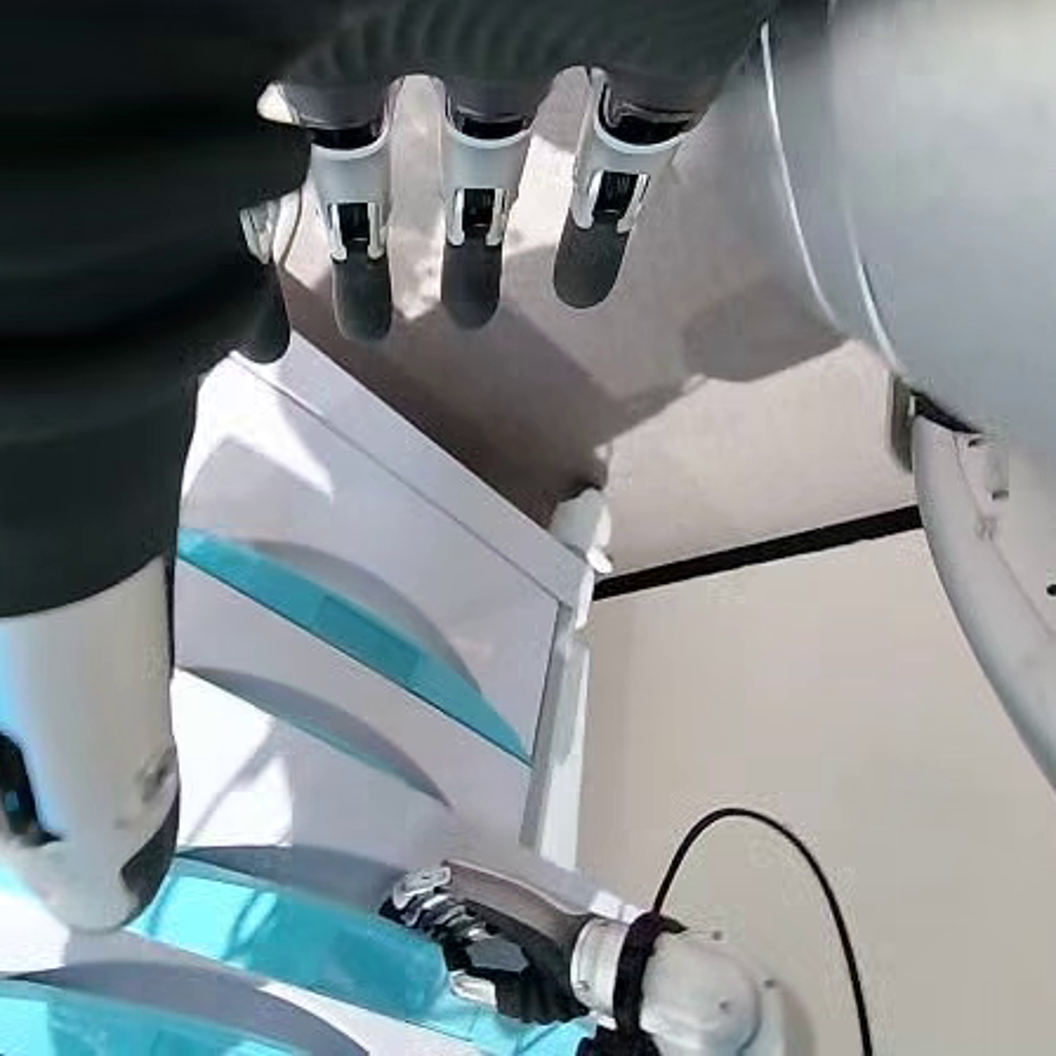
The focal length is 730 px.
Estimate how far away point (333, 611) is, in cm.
63.8
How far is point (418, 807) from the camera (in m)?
0.633
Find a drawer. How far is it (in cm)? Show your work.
Location: (236, 644)
Edges: (326, 742), (367, 667)
Size in the image = sqrt((367 - 326)**2 + (742 - 667)**2) = 85 px
Physical size ~ 7.1 cm
Depth = focal length * physical size / size in the image = 730 * 7.1 / 85 = 61.0 cm
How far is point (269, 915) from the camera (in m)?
0.515
